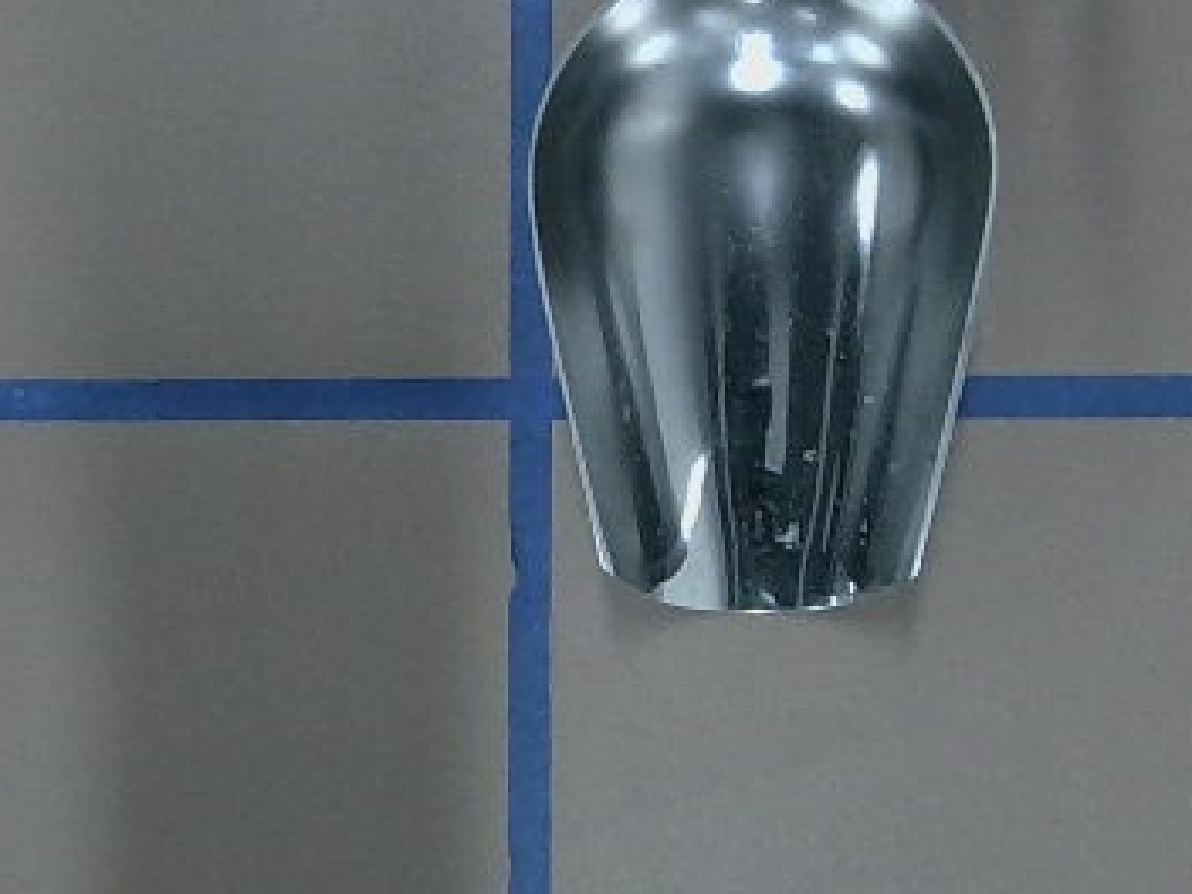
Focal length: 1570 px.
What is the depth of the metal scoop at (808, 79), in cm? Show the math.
Real size ≈ 8.7 cm
Edges: (553, 79), (976, 79)
Apparent size = 976 − 553 = 423 px
Depth = focal length × real size ÷ apparent size = 1570 × 8.7 ÷ 423 = 32.3 cm
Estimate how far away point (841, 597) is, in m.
0.344
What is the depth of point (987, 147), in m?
0.322
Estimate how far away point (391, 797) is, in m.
0.370
